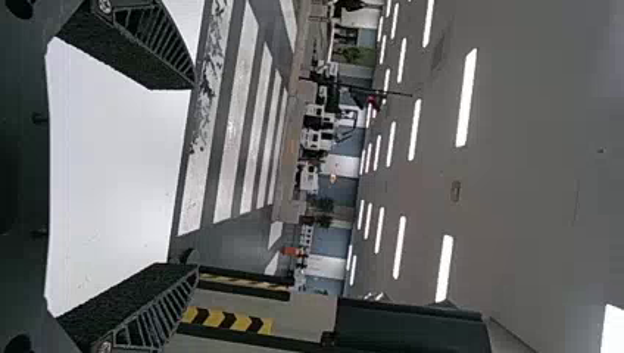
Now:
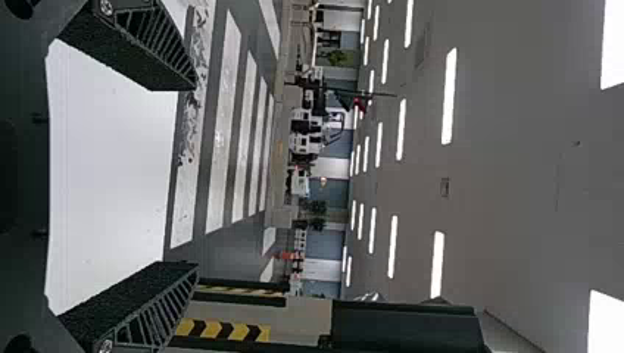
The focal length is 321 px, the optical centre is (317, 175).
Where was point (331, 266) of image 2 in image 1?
[336, 264]
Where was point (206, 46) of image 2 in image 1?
[223, 35]
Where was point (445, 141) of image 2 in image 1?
[459, 144]
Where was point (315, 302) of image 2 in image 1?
[319, 298]
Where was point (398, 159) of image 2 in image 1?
[409, 159]
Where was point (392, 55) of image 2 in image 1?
[409, 54]
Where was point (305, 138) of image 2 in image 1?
[317, 135]
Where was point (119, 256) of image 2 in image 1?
[125, 236]
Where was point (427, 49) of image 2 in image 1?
[445, 50]
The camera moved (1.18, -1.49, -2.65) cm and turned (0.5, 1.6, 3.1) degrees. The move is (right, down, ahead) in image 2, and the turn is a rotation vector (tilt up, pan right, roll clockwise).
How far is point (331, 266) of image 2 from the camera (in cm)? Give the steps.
Same point in image 1: (336, 264)
Lens distortion: small
With the camera's turn undone = (336, 264) rotated by (-0.5, -1.6, -3.1) degrees = (332, 266)
Disparity in x = 332 - 331 = 1 px, too small to triangulate
Depth by eye ~ 1306.9 cm
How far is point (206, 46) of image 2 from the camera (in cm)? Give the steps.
Same point in image 1: (223, 35)
Lens distortion: small
With the camera's turn undone = (223, 35) rotated by (-0.5, -1.6, -3.1) degrees = (206, 43)
Disparity in y = 43 - 46 = -3 px, too small to triangulate
Depth by eye ~ 269.7 cm
